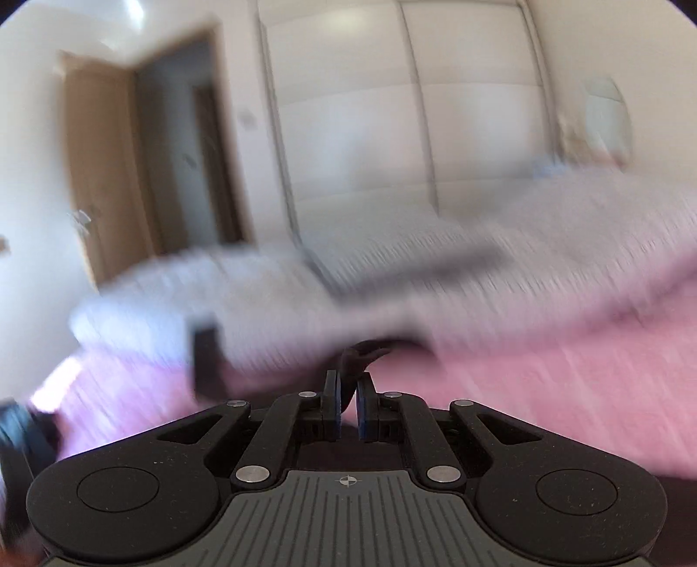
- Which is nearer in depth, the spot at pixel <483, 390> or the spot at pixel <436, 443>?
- Pretty sure it's the spot at pixel <436, 443>.
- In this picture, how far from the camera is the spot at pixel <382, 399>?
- I'd estimate 10 cm.
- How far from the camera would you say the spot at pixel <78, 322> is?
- About 65 cm.
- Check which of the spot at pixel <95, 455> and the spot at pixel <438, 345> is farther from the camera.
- I'd go with the spot at pixel <438, 345>.
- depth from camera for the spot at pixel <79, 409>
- Depth: 51 cm.
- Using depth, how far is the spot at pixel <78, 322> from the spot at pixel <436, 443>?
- That's roughly 91 cm.
